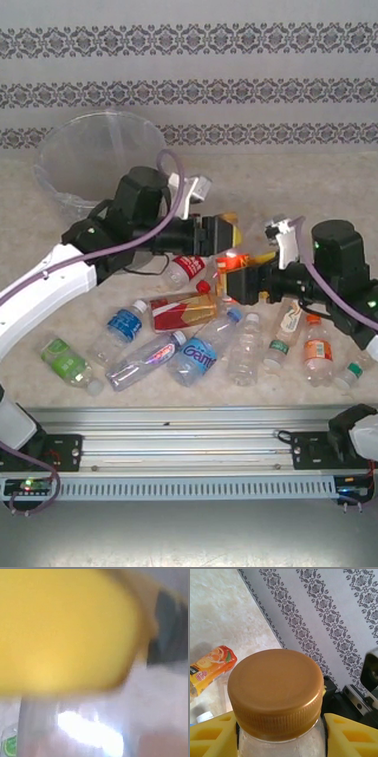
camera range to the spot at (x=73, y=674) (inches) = 2
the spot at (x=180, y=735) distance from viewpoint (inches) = 3
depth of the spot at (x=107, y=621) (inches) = 2
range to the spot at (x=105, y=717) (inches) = 3
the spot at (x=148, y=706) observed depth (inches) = 3
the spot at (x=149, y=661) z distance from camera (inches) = 3
